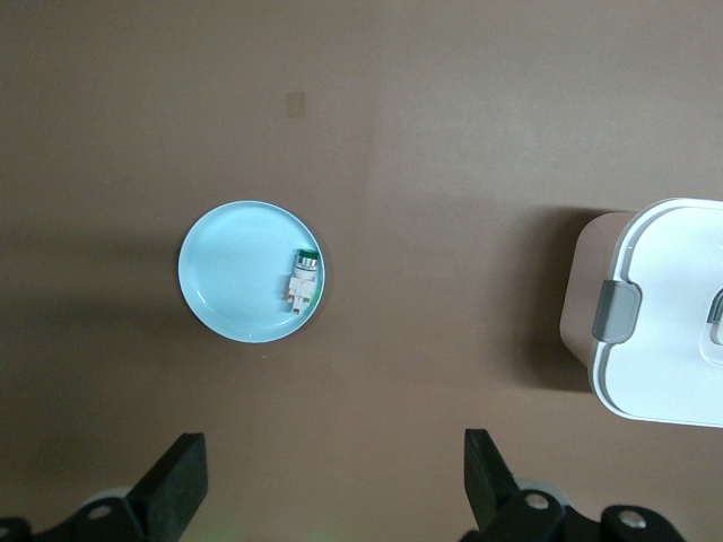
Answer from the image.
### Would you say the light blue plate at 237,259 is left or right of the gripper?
Hmm, left.

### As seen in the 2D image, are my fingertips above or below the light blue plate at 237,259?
In the 2D image, the fingertips are below the light blue plate at 237,259.

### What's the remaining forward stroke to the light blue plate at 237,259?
40.8 cm from the fingertips.

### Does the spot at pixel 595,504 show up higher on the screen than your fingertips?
No.

